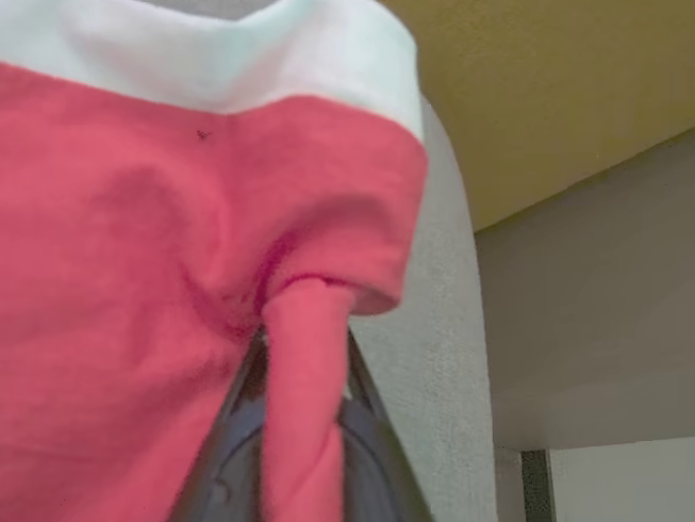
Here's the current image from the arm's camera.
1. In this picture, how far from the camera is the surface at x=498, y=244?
59.1 cm
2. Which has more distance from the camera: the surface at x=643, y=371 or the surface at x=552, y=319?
the surface at x=552, y=319
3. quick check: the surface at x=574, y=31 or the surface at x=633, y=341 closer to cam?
the surface at x=574, y=31
